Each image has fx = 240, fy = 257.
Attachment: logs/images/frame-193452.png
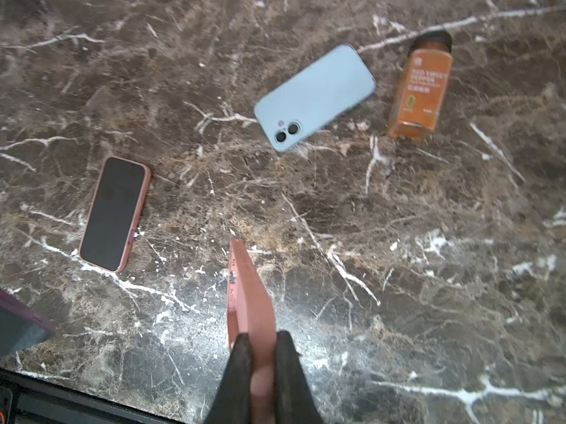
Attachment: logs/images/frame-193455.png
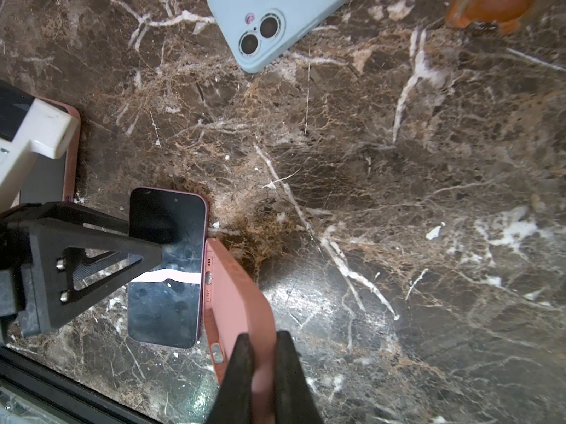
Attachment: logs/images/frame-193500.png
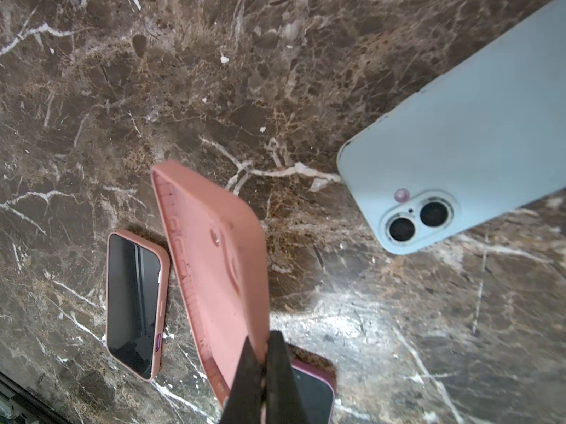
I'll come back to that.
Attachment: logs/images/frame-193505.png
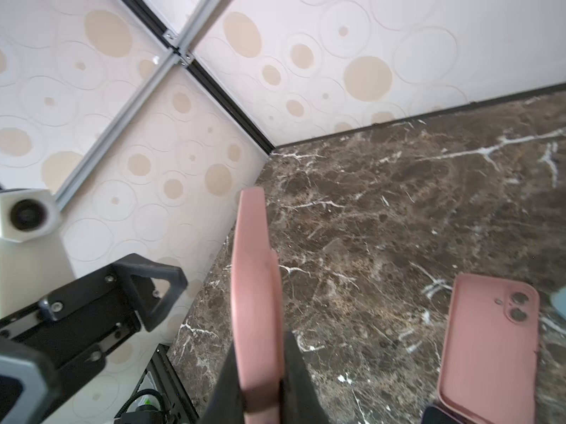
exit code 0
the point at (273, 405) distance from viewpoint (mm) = 65
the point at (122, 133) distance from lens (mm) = 612
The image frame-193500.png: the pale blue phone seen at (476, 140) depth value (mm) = 130
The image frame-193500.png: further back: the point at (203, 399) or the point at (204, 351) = point at (203, 399)
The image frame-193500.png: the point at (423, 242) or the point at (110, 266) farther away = point at (110, 266)
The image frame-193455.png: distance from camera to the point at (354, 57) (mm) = 177
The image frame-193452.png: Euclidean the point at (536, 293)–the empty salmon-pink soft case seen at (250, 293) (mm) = 350
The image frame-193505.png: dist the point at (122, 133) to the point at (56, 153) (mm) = 152
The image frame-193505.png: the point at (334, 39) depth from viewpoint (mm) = 503
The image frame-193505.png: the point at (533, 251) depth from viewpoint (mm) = 310
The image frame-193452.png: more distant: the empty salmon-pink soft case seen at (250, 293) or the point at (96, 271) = point at (96, 271)
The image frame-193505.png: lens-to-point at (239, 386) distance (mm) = 67
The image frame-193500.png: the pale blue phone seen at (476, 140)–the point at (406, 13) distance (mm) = 76
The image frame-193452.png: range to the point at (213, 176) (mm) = 325
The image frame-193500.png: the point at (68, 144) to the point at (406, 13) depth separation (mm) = 103
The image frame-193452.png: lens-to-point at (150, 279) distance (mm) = 321
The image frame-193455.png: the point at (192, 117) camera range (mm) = 208
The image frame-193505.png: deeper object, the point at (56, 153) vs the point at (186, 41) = point at (186, 41)
